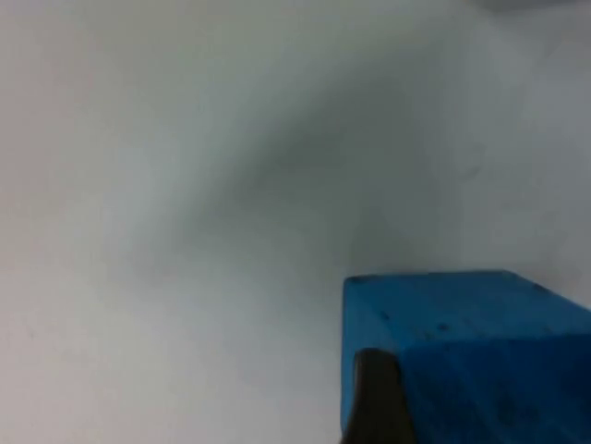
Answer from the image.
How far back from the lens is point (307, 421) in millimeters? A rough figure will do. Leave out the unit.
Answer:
185
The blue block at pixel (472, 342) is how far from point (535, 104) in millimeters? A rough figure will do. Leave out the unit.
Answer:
93
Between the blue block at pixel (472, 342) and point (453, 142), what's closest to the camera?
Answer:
blue block at pixel (472, 342)
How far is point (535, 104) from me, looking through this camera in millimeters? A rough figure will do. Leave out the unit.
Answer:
172
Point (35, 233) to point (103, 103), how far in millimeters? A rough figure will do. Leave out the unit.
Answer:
41
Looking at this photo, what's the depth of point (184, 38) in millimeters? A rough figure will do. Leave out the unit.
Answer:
151
